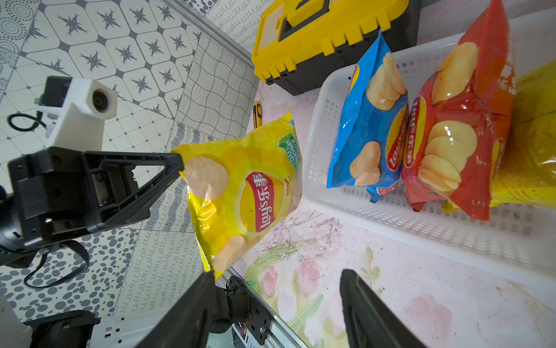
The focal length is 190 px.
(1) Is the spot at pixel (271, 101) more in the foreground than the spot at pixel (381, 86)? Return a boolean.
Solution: False
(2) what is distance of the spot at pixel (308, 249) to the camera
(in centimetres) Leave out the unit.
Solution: 46.4
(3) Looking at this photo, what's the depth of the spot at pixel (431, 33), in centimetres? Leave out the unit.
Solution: 38.0
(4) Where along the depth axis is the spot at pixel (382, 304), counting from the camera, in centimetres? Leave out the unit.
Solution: 7.2
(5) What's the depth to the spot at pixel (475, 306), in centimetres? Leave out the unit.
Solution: 26.2
